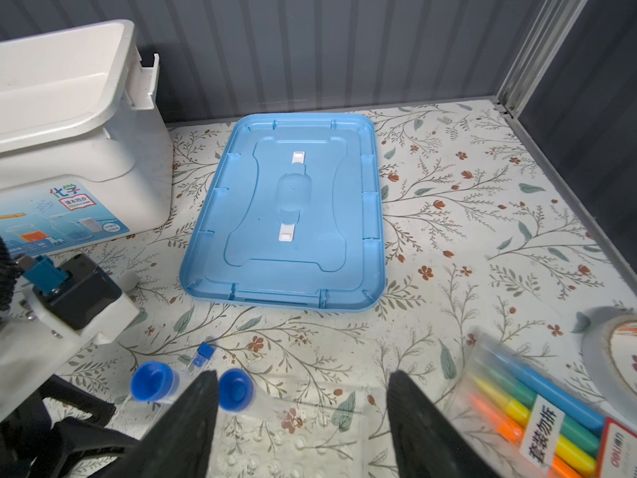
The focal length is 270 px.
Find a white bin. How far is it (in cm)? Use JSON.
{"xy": [53, 143], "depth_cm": 24.2}
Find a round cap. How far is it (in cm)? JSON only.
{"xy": [236, 384], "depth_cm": 12.2}
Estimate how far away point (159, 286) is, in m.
0.333
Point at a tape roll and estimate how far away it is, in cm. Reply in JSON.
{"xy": [618, 357], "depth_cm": 25.3}
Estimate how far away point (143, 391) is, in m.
0.120
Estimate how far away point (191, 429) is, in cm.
7.3
